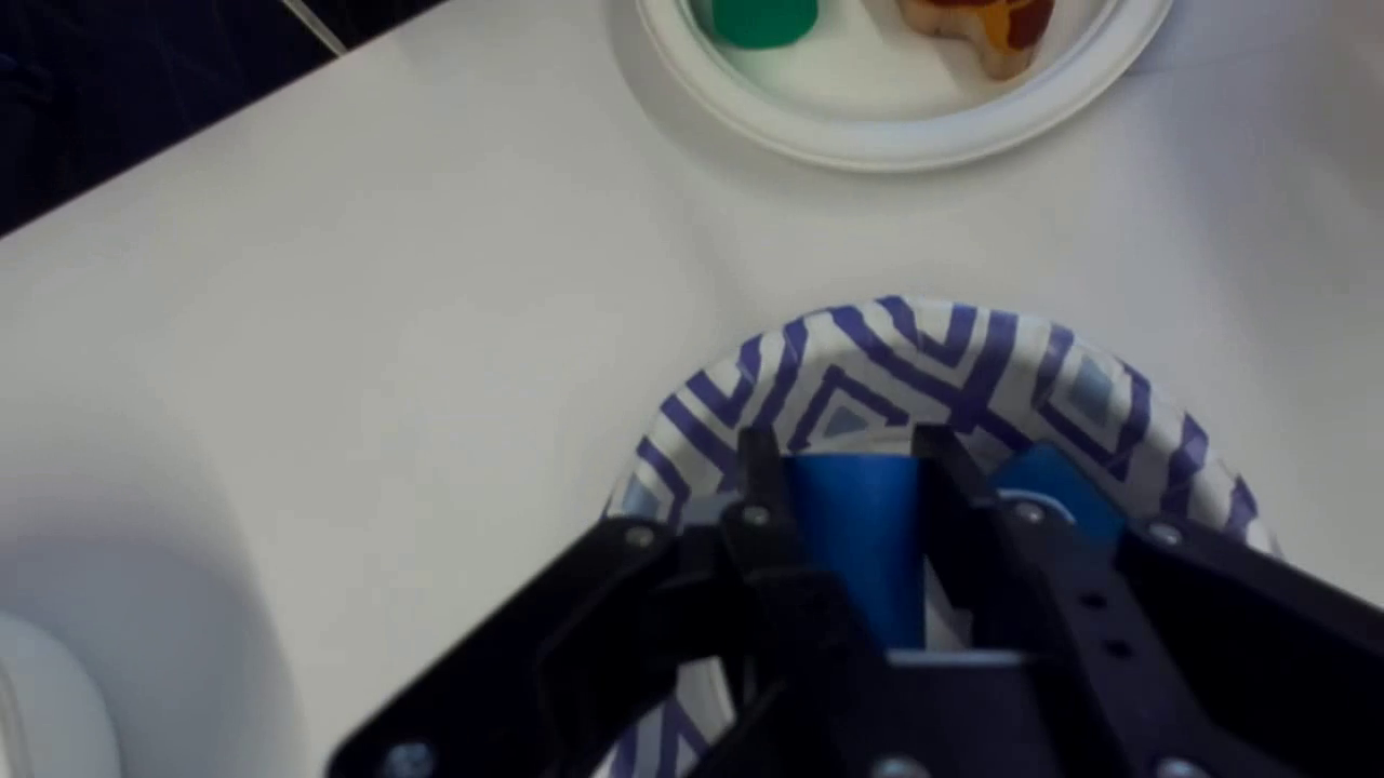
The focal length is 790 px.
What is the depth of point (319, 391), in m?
0.241
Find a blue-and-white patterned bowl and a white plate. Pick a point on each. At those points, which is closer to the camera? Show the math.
Blue-and-white patterned bowl: pixel (872, 369), depth ≈ 19.1 cm
White plate: pixel (872, 98), depth ≈ 23.3 cm
Compare the depths: 19.1 < 23.3
Closer: blue-and-white patterned bowl
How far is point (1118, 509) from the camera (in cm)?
17.1
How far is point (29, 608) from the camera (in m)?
0.243
